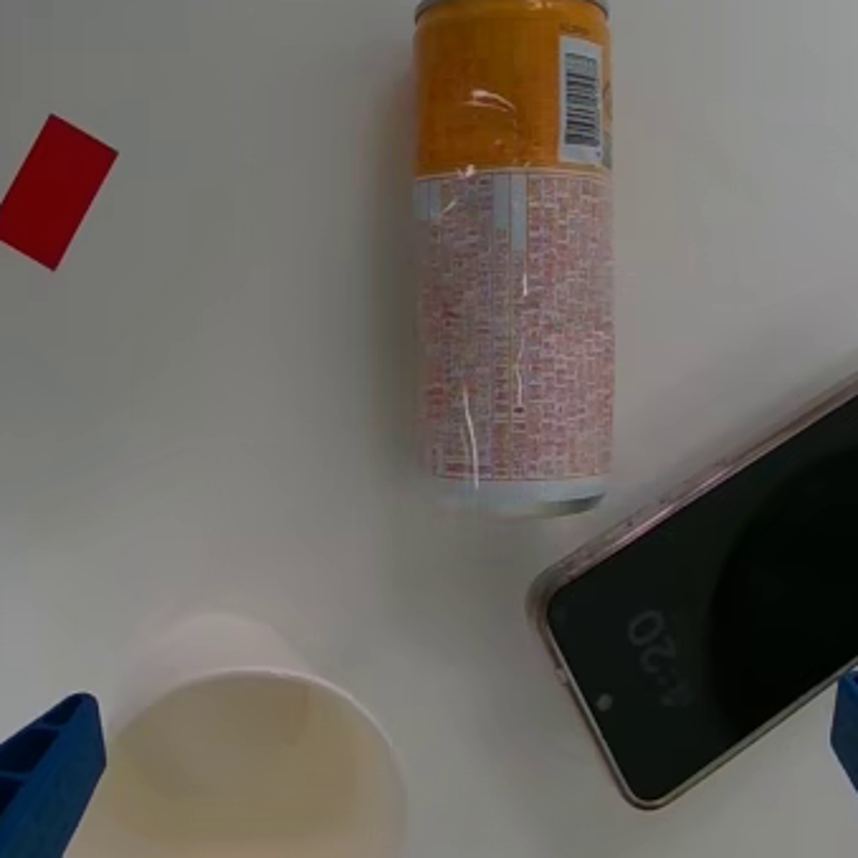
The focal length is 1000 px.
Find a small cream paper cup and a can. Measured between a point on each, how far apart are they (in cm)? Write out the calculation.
Small cream paper cup: at (236, 839), depth ≈ 25.8 cm
Can: at (515, 284), depth ≈ 24.7 cm
Difference across the image ≈ 16.0 cm
Depth difference = 25.8 - 24.7 = 1.1 cm
Straight-line distance = √(difference across the image² + depth difference²) = √(16.0² + 1.1²) = 16.0 cm
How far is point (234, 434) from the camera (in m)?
0.277
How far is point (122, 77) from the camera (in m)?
0.260
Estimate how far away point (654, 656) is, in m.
0.281
